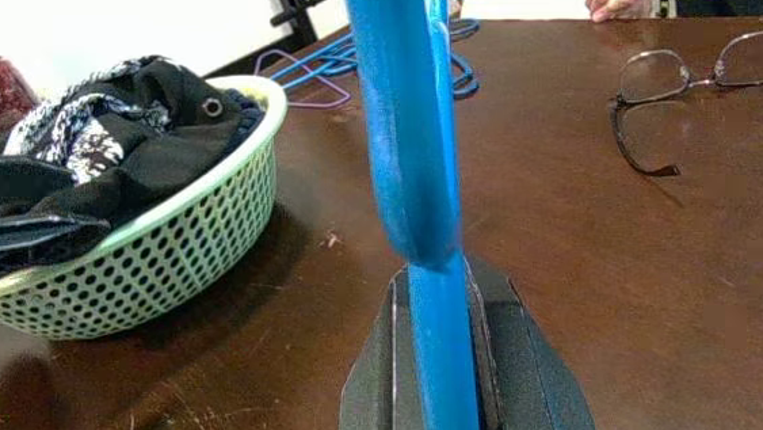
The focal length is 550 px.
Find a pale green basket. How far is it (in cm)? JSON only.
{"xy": [157, 261], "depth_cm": 32.7}
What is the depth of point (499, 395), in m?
0.069
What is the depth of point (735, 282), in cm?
25.9
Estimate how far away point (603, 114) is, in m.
0.425
